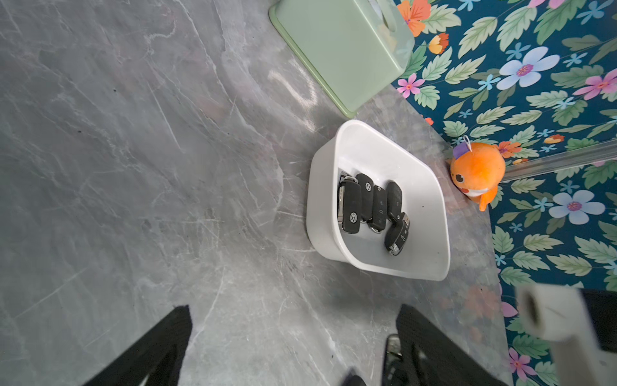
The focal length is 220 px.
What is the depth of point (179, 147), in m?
0.203
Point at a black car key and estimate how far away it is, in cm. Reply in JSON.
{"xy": [397, 235], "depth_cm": 33.5}
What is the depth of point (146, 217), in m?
0.178
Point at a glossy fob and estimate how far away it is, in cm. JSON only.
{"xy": [378, 221], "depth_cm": 31.8}
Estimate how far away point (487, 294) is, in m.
0.543
